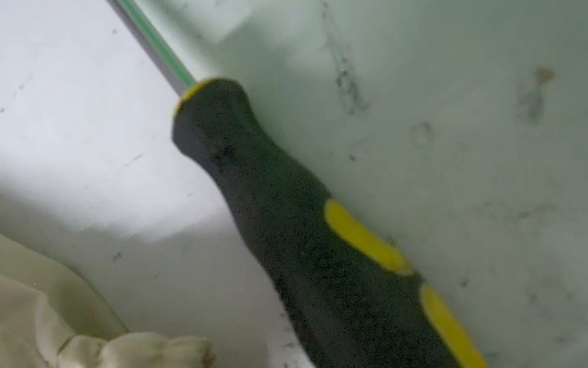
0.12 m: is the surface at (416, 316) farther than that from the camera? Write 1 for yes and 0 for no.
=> 0
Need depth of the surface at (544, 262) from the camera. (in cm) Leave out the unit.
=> 7.3
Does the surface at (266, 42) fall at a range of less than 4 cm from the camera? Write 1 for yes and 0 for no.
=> 0
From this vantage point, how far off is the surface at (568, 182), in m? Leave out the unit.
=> 0.071
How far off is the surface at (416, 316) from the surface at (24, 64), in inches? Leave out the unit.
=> 5.1
